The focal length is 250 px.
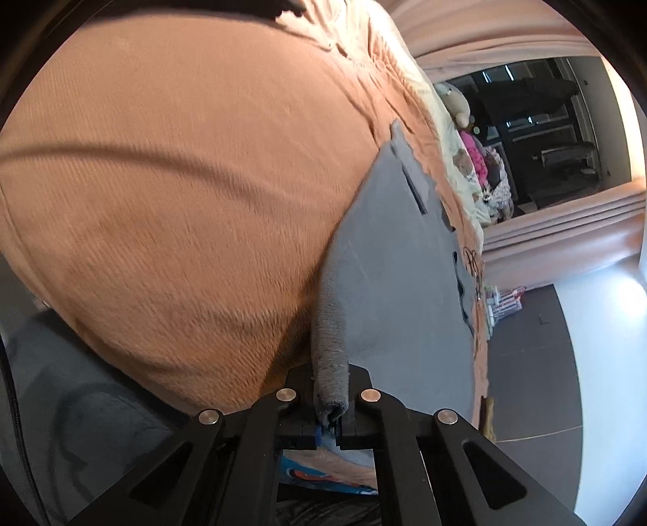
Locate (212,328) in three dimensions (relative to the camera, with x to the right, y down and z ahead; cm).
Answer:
(-4.7, 2.1, 9.6)

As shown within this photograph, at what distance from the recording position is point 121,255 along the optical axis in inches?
2.77

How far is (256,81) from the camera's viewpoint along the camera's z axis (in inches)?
6.01

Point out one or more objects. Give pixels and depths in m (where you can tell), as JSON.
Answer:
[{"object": "grey garment", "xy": [396, 259]}, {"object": "orange blanket", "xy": [182, 182], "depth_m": 0.096}]

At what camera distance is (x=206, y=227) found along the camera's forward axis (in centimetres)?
10.4

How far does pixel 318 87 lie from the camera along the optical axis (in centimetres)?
24.1

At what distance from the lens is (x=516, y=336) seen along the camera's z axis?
1.52m

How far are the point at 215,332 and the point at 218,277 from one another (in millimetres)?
24

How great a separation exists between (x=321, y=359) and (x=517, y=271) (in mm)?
2127

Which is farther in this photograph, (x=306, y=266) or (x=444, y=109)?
(x=444, y=109)

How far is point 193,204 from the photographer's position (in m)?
0.10

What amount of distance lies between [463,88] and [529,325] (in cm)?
202.6

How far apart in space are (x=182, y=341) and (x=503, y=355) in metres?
2.10

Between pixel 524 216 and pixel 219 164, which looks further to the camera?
pixel 524 216

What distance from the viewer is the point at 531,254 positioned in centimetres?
140.6

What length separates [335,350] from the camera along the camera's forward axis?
0.309 feet

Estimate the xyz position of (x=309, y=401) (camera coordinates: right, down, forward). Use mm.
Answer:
(-5, 42, 78)

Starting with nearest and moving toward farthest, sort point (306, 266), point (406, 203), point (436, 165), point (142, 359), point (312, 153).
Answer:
point (142, 359) → point (306, 266) → point (312, 153) → point (406, 203) → point (436, 165)
